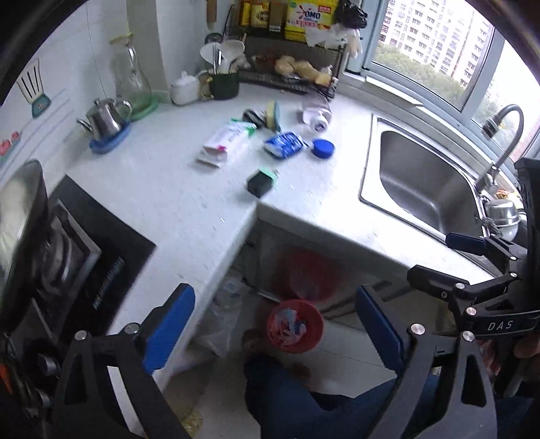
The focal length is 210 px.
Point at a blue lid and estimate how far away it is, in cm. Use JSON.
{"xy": [323, 148], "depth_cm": 37.9}
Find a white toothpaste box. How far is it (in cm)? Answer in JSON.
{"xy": [227, 141], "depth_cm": 36.3}
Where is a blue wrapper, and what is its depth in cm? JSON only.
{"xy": [284, 144], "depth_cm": 36.8}
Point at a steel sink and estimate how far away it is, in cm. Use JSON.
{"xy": [429, 182], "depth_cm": 56.6}
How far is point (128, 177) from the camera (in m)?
0.337
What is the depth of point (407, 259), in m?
0.289
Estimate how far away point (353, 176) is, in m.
0.373
